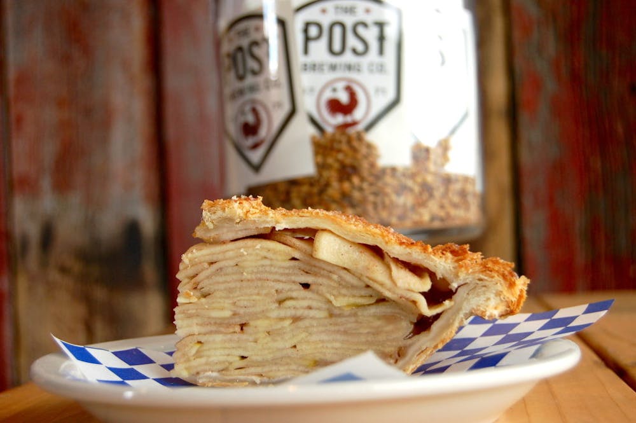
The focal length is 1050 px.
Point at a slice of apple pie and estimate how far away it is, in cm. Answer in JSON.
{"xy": [320, 293], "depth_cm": 40.3}
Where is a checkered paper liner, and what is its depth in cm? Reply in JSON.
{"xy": [450, 357], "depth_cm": 41.7}
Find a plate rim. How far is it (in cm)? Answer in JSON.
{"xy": [294, 392], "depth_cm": 30.4}
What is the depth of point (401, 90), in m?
0.57
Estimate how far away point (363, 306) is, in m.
0.40
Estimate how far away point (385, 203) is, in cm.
56.2
